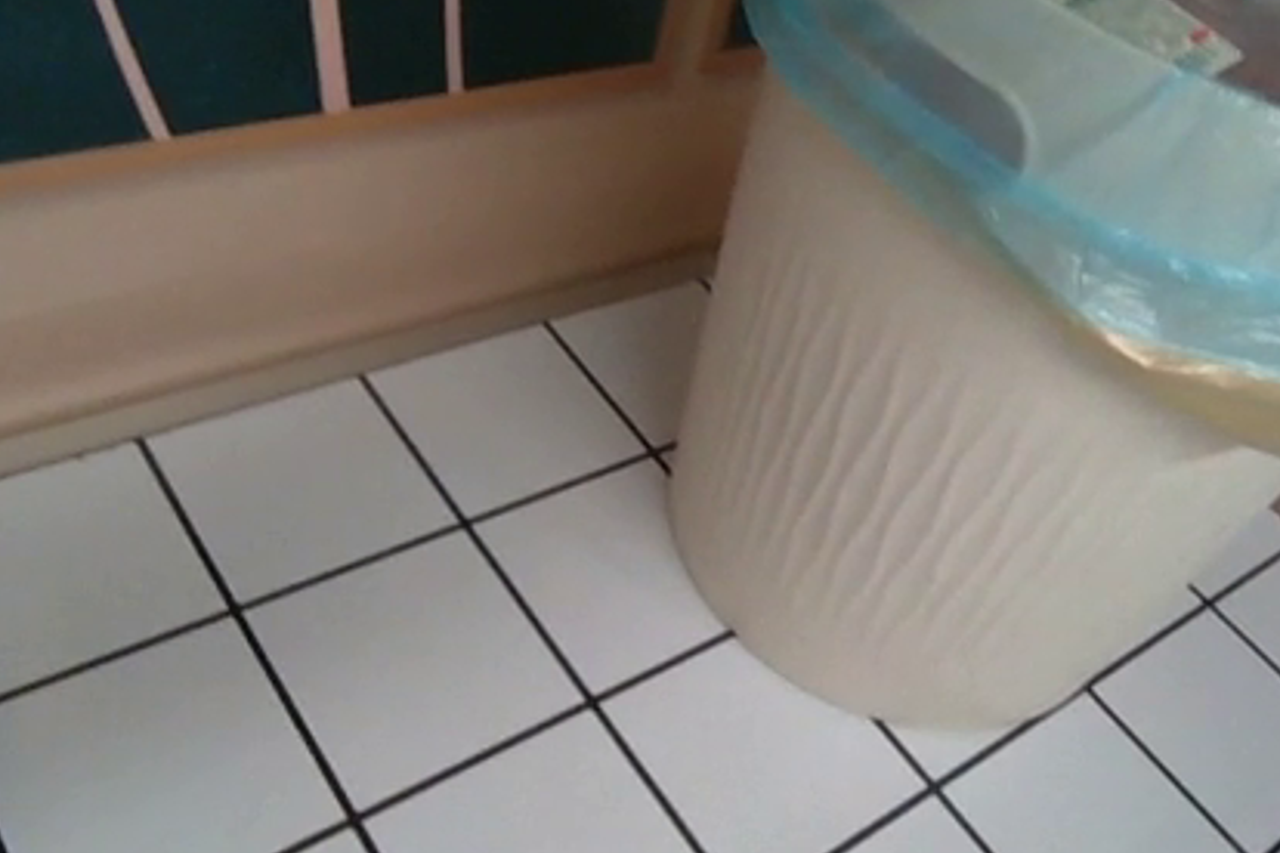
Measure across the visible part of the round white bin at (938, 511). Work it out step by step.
Physical size ~ 20.6 cm
Edges: (707, 322), (1134, 638)
Size in pixels = sqrt((1134 - 707)**2 + (638 - 322)**2) = 531 px
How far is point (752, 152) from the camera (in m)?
0.413
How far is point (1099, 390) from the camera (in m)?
0.344
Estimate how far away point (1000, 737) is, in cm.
51.8
